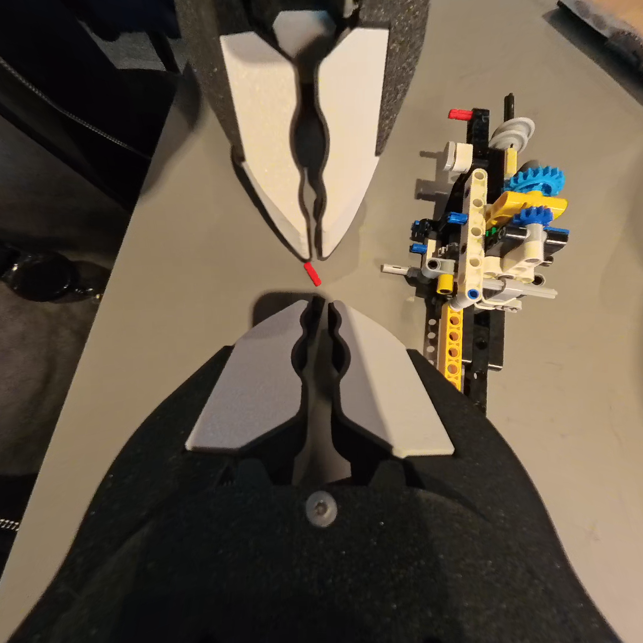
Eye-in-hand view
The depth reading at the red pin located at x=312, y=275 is 16.0 cm.
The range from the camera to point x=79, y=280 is 17.2 cm.
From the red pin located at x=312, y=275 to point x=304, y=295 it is 1.3 cm.
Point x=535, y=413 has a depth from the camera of 14.7 cm.
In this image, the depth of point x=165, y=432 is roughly 6.6 cm.
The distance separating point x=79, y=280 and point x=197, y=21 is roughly 15.6 cm.
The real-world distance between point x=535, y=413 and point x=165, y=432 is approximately 17.6 cm.
